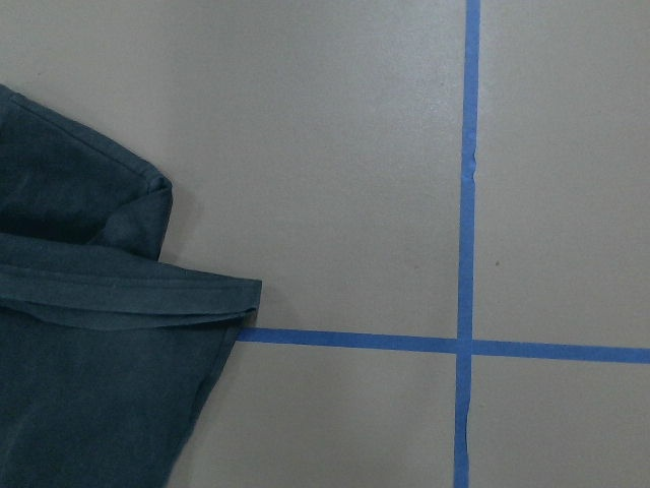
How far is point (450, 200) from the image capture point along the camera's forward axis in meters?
0.33

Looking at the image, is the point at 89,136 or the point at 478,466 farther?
the point at 89,136

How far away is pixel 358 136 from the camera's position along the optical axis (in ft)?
1.11

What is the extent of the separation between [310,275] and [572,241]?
0.592 feet

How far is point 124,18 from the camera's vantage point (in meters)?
0.36

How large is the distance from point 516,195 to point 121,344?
11.45 inches

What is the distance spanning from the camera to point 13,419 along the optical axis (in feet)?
1.04

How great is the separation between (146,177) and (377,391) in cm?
22.0

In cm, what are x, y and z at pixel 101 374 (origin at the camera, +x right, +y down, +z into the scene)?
(-15.4, 9.0, 32.1)

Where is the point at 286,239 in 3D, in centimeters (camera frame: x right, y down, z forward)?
(-2.8, -0.2, 33.2)

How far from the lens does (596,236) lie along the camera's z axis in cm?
31.9

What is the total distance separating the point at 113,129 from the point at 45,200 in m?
0.07

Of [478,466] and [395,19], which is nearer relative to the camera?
[478,466]

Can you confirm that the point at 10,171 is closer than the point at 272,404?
No

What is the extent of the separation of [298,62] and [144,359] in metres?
0.24

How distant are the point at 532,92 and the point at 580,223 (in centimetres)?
9.8

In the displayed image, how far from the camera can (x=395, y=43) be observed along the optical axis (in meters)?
0.34

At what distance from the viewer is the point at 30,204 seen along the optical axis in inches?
13.38

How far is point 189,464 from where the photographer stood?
318 millimetres

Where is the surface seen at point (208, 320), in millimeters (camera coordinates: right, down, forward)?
(-80, 53, 321)

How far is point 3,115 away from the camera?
0.34m
